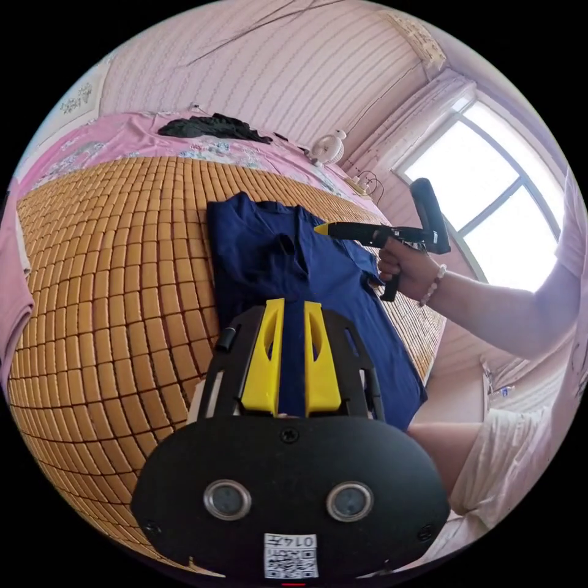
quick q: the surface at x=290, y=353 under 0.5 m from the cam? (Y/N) Y
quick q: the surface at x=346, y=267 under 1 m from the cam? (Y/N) Y
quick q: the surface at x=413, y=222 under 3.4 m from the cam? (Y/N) Y
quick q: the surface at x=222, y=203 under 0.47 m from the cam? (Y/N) Y
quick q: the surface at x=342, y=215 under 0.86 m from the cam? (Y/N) Y
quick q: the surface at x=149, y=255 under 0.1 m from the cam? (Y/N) N
